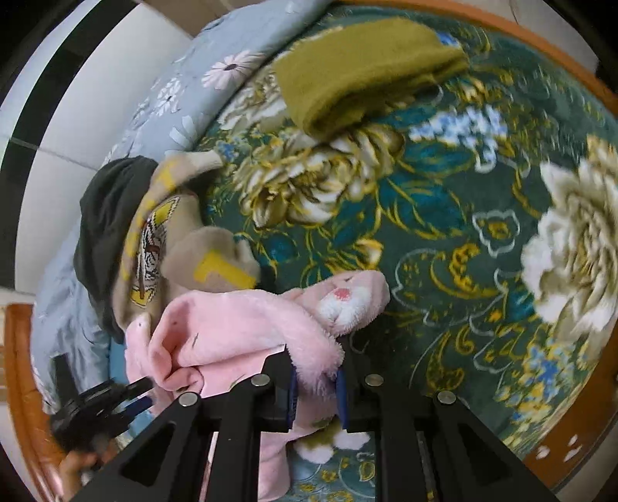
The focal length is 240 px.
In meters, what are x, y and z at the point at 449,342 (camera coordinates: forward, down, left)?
(0.194, 0.073, -0.133)

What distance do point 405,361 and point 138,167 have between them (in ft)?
1.762

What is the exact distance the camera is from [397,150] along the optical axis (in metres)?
0.239

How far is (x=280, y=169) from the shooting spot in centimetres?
30.5

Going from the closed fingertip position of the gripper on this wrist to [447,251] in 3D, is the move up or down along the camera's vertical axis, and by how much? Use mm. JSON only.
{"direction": "up", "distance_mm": 53}

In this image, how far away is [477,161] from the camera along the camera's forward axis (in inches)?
7.75

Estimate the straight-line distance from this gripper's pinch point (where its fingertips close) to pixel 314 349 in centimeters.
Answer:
3.6

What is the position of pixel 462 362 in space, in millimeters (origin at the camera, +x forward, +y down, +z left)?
(185, 93, -149)

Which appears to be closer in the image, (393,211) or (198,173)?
(393,211)

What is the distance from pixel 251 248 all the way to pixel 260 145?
0.168 m

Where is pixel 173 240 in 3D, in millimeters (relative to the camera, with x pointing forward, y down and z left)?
(306, -40, 203)

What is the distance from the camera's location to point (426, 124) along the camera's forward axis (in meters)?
0.226

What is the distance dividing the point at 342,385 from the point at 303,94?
12.36 inches

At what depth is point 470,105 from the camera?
0.200 meters

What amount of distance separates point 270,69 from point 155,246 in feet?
1.376

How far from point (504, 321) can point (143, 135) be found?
0.853 meters

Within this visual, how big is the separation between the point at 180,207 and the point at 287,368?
1.051ft

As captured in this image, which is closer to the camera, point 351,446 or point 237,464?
point 237,464

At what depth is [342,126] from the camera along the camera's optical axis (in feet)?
0.828

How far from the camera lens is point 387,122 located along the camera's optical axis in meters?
0.247

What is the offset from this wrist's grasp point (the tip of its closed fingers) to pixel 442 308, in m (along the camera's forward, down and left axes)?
(0.072, 0.003, -0.125)

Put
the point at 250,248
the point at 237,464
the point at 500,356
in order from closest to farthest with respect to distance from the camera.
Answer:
the point at 237,464
the point at 500,356
the point at 250,248

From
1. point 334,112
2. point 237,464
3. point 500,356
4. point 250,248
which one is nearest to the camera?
point 237,464

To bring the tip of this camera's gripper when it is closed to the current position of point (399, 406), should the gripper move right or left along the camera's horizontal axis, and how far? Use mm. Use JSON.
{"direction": "right", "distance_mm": 27}

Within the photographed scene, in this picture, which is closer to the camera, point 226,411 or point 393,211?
point 226,411

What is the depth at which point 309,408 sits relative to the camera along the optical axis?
99 mm

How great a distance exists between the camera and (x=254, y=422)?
6.1 cm
